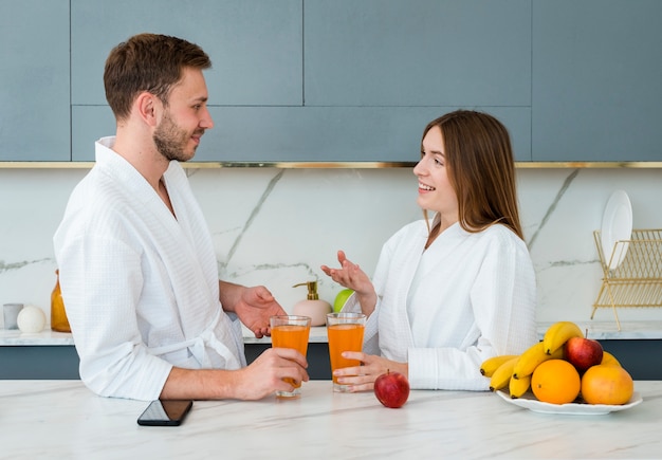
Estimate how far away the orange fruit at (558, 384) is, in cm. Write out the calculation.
Edges: (530, 381), (580, 381)
Real size ≈ 8.9 cm
Apparent size = 580 - 530 = 50 px
Focal length ≈ 830 px
Distance = focal length * real size / apparent size = 830 * 8.9 / 50 = 147.7 cm
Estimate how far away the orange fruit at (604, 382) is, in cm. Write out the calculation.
Edges: (580, 385), (633, 385)
Real size ≈ 9.3 cm
Apparent size = 633 - 580 = 53 px
Distance = focal length * real size / apparent size = 830 * 9.3 / 53 = 145.6 cm
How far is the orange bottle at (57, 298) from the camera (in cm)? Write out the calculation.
Edges: (55, 270), (68, 333)
Real size ≈ 23.2 cm
Apparent size = sqrt((68 - 55)^2 + (333 - 270)^2) = 64 px
Distance = focal length * real size / apparent size = 830 * 23.2 / 64 = 300.9 cm
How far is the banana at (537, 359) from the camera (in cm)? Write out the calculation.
Edges: (512, 374), (562, 346)
Real size ≈ 10.4 cm
Apparent size = sqrt((562 - 512)^2 + (374 - 346)^2) = 57 px
Distance = focal length * real size / apparent size = 830 * 10.4 / 57 = 151.4 cm
